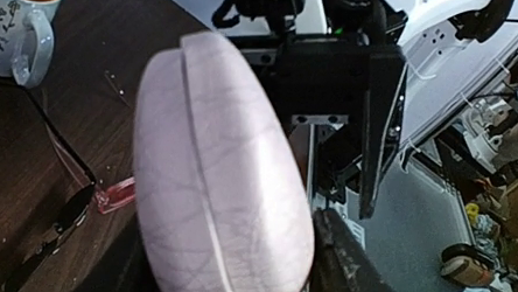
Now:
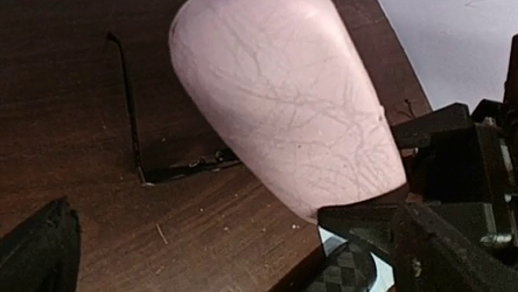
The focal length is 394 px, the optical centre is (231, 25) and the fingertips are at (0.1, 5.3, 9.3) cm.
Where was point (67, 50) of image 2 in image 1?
out of view
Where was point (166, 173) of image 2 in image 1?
[23, 271]
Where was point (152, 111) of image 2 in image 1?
out of view
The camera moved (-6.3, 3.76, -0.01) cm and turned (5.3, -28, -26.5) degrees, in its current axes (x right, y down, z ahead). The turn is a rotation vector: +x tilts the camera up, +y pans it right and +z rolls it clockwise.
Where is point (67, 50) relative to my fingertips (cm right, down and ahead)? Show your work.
Match in image 1: out of view, so can't triangulate
Depth by eye ≈ 31.8 cm
Right of the camera ≈ -14.2 cm
Down from the camera ≈ 2.2 cm
Offset = (right, down, depth) − fingertips = (-14.2, 2.2, 31.8) − (0.1, 5.3, 9.3) = (-14.3, -3.1, 22.5) cm
Between the fingers? no
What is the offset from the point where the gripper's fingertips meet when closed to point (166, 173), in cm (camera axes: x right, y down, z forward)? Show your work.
Match in image 1: (23, 271)
Lens distortion: too large to triangulate
Depth by eye ≈ 31.1 cm
Right of the camera ≈ -5.5 cm
Down from the camera ≈ 12.4 cm
Offset = (right, down, depth) − fingertips = (-5.5, 12.4, 31.1) − (0.1, 5.3, 9.3) = (-5.6, 7.1, 21.8) cm
Between the fingers? no
